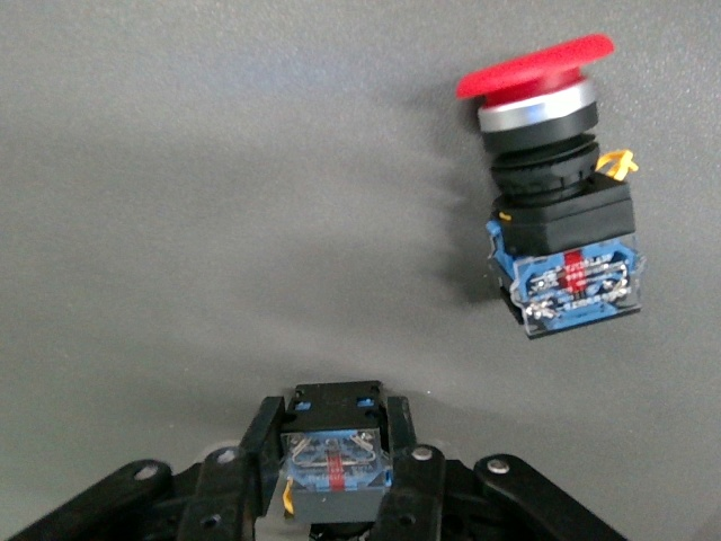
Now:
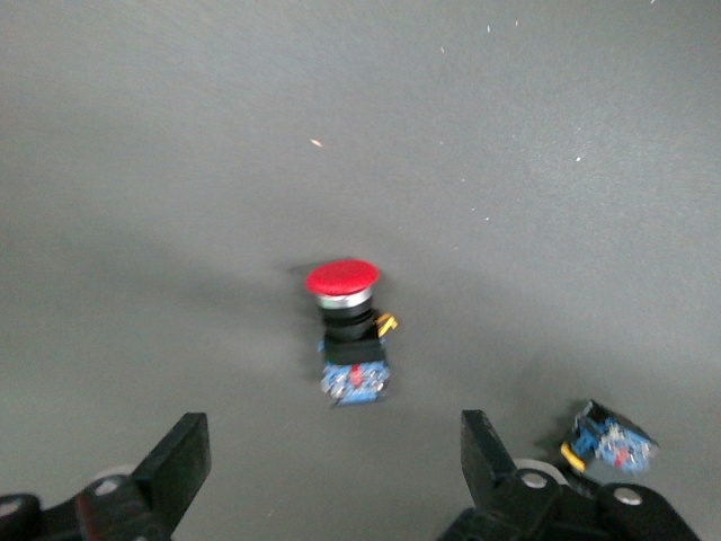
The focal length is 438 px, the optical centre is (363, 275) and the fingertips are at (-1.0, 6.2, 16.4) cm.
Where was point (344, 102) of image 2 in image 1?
out of view
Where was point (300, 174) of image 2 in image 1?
out of view
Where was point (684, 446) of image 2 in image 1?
out of view
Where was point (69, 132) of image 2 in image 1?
out of view
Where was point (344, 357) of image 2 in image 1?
[549, 238]
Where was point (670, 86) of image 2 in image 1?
out of view
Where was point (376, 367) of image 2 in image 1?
[616, 251]
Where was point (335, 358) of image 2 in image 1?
[529, 244]
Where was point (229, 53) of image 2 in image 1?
out of view
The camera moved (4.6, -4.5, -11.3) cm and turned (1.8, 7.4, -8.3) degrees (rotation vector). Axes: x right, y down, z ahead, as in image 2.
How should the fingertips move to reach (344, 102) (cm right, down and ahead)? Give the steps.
Match in image 1: out of view, so can't triangulate
Depth by eye ~ 22.5 cm
Right of the camera = (x - centre x) * depth / focal length = (344 - 363) * 22.5 / 438 = -1.0 cm
Down from the camera = (y - centre y) * depth / focal length = (102 - 275) * 22.5 / 438 = -8.9 cm
Offset = (right, down, depth) - fingertips = (-1.0, -8.9, 22.5) - (-1.0, 6.2, 16.4) = (0.0, -15.1, 6.1) cm
Between the fingers? no
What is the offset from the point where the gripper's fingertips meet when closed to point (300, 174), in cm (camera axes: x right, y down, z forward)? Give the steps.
Match in image 1: out of view, so can't triangulate
Depth by eye ~ 23.5 cm
Right of the camera = (x - centre x) * depth / focal length = (300 - 363) * 23.5 / 438 = -3.4 cm
Down from the camera = (y - centre y) * depth / focal length = (174 - 275) * 23.5 / 438 = -5.4 cm
Offset = (right, down, depth) - fingertips = (-3.4, -5.4, 23.5) - (-1.0, 6.2, 16.4) = (-2.4, -11.6, 7.1) cm
Between the fingers? no
